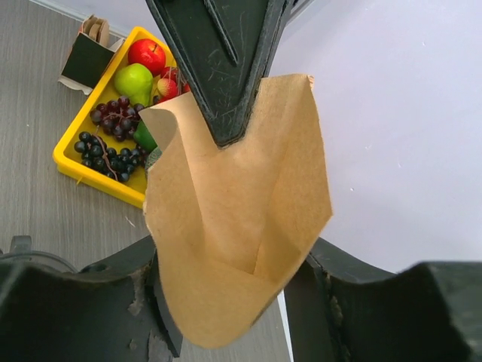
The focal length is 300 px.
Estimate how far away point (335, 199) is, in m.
0.624
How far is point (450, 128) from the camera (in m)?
0.483
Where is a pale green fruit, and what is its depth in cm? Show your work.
Pixel: (132, 79)
Endpoints: (130, 101), (136, 63)
Span in pixels = √((136 - 130)² + (101 - 63)²) = 38 px
Real span ≈ 7.3 cm
Depth = focal length · real span / span in pixels = 300 · 7.3 / 38 = 57.6 cm
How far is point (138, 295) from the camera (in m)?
0.064
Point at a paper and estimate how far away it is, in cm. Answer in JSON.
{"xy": [236, 214], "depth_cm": 13.2}
